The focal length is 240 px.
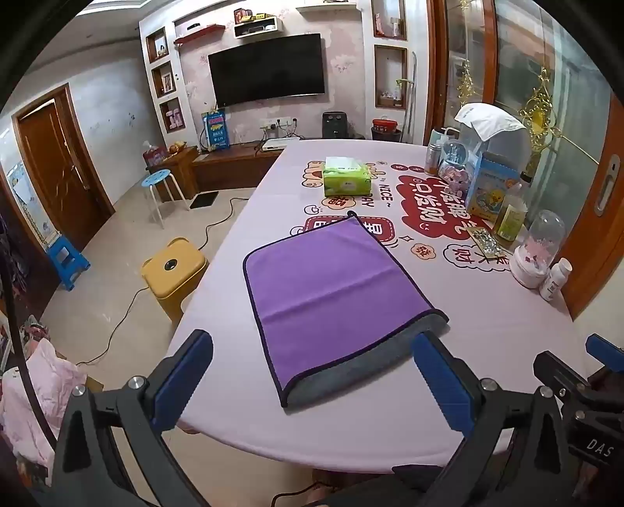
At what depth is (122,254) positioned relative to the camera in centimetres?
177.8

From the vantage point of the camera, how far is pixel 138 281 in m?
1.521

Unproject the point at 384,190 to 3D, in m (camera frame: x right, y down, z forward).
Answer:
(0.220, -0.221, 0.672)

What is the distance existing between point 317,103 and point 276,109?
41.3 centimetres

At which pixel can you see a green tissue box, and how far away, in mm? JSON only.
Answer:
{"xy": [347, 178], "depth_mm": 616}

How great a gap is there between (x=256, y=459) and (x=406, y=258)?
977mm

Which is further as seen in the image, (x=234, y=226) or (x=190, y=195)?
(x=190, y=195)

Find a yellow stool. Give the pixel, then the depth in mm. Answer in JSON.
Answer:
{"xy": [174, 273], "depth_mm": 930}

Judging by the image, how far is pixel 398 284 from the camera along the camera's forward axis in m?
0.428

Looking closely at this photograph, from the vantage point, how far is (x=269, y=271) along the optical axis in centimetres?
47.5

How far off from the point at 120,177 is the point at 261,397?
12.413 ft

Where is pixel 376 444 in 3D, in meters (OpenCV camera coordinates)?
(0.088, 0.242, 0.248)

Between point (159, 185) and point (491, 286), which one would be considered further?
point (159, 185)

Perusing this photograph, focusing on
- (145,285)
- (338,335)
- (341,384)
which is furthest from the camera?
(145,285)

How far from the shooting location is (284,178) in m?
0.766

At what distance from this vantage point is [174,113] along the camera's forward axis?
6.438 ft

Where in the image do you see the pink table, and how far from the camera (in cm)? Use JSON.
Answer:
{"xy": [488, 343], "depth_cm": 32.3}

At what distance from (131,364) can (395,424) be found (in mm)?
1497

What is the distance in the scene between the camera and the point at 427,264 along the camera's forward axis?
462 mm

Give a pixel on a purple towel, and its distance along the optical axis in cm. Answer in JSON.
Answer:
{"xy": [324, 289], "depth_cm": 43.4}

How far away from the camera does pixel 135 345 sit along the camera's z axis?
1.151 metres
